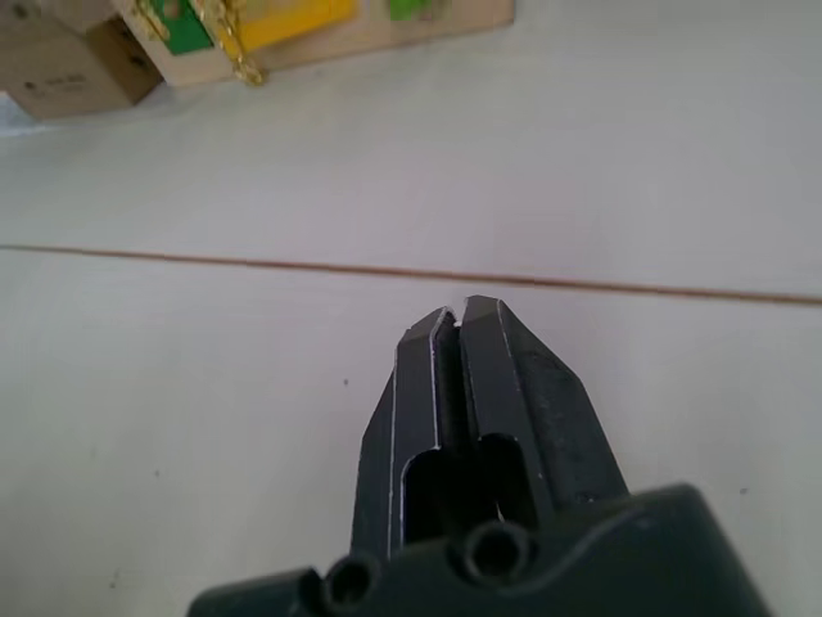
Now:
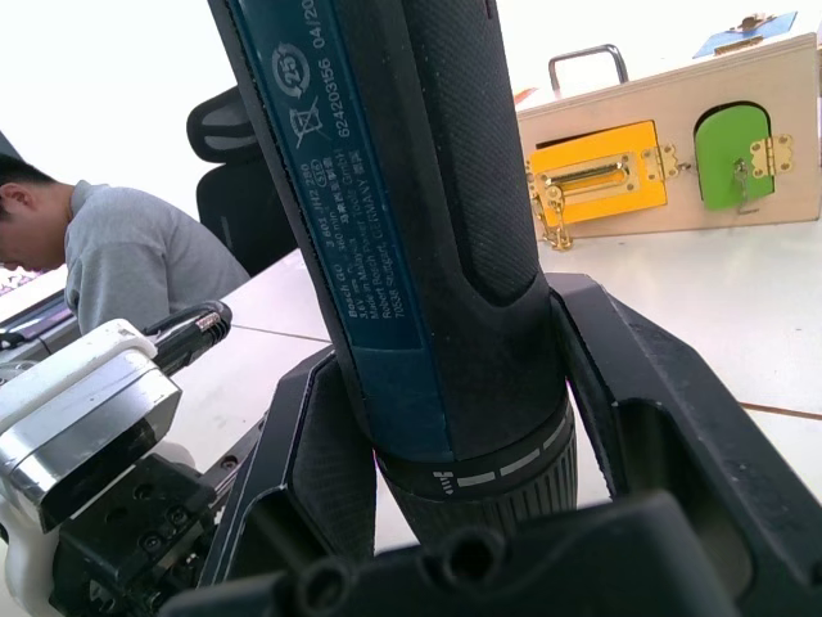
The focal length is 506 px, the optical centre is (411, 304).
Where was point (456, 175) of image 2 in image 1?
moved
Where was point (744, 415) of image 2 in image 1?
on the gripper
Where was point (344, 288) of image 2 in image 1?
moved
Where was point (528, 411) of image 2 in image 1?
moved
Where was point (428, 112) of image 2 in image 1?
moved
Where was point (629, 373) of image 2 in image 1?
on the gripper
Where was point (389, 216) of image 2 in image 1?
moved
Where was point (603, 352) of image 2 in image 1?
on the gripper
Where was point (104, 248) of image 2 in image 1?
out of view
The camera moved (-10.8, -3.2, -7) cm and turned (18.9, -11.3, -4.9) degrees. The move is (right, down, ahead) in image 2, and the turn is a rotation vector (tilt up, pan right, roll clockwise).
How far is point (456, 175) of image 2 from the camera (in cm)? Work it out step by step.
Match in image 1: it moved, so can't triangulate
Depth ≈ 6.2 cm
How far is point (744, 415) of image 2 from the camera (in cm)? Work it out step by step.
Match in image 1: it moves with the camera, so can't triangulate
Depth ≈ 5.7 cm
